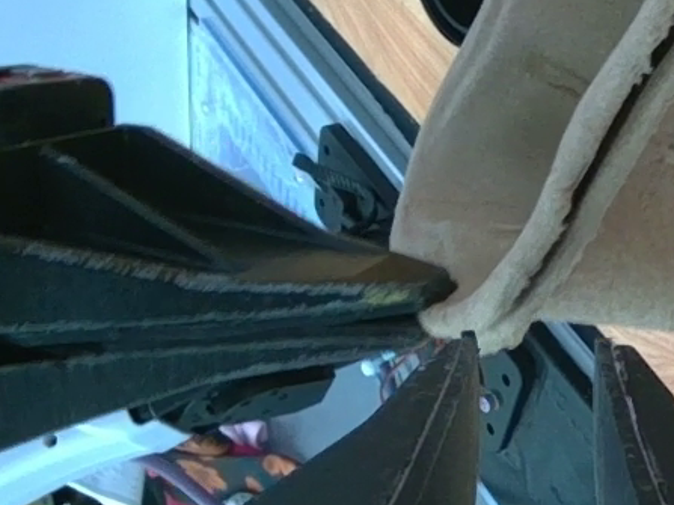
[request] What distance separates the surface at 151,77 from the camera?
[reply] 76.4cm
[request] What distance separates the surface at 419,255 from the camera?
[reply] 19.8cm
[request] What distance separates the surface at 510,379 from the camera?
[reply] 45.3cm
